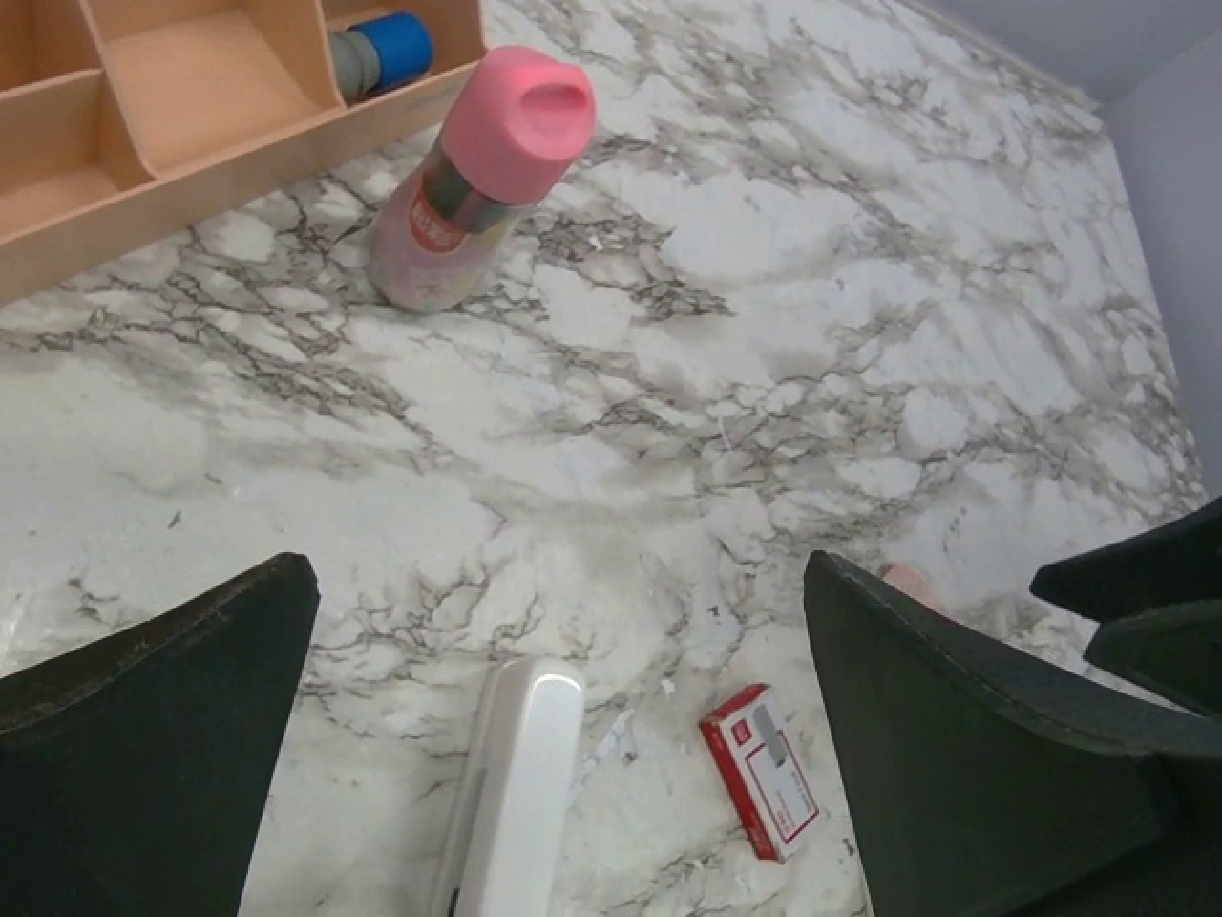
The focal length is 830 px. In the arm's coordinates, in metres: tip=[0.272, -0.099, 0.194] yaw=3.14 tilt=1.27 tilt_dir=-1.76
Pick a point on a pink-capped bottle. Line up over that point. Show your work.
Pink-capped bottle: pixel (520, 125)
Where the gripper would land: (305, 669)
Gap right in the image ~ 0.016 m
Gap up in the image ~ 0.151 m
Image right, in the arm's axes = (cos(yaw), sin(yaw)) = (cos(3.14), sin(3.14)) = (-1.000, 0.002)
Image up, in the arm's axes = (-sin(yaw), cos(yaw)) = (-0.002, -1.000)
Move = gap right * image right + gap up * image up = 0.016 * (-1.000, 0.002) + 0.151 * (-0.002, -1.000) = (-0.016, -0.151) m
Target = tip + move = (0.272, -0.099) + (-0.016, -0.151) = (0.256, -0.250) m
Length of the move = sqrt((-0.016)**2 + (-0.151)**2) = 0.152 m
Lined up before moving (within 0.02 m)? 0.152 >= 0.02, so no
